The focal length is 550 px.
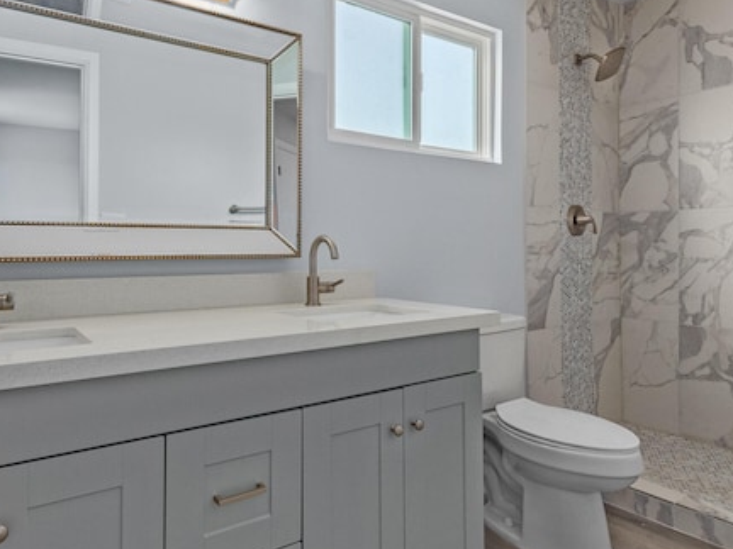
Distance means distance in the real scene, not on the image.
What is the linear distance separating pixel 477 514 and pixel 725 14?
108 inches

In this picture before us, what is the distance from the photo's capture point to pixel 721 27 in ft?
9.53

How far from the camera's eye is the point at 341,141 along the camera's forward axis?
2047 mm

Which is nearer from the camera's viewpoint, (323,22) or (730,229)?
(323,22)

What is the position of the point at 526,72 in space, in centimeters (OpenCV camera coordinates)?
(76, -98, 271)

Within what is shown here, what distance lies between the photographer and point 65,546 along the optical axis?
95 centimetres

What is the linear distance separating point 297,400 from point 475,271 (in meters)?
1.44

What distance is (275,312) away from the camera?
1.68 metres

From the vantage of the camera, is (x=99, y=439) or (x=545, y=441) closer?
(x=99, y=439)

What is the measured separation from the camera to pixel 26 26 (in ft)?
4.40

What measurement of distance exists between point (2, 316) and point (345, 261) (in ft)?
3.70

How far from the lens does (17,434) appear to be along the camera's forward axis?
898 millimetres

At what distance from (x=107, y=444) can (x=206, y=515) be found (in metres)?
0.26

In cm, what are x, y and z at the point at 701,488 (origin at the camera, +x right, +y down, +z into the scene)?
(137, 88, 253)

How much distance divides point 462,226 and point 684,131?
1.48 meters

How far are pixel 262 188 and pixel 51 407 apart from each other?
106cm

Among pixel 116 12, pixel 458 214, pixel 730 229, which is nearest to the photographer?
pixel 116 12

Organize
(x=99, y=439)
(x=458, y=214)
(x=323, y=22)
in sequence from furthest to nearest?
(x=458, y=214) > (x=323, y=22) > (x=99, y=439)

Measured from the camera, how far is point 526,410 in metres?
2.25

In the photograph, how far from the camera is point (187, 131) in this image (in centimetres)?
166

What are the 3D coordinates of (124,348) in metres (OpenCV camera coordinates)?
(-0.46, 0.14, 1.02)

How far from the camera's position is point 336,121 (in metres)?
2.11

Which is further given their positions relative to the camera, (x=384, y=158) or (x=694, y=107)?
(x=694, y=107)
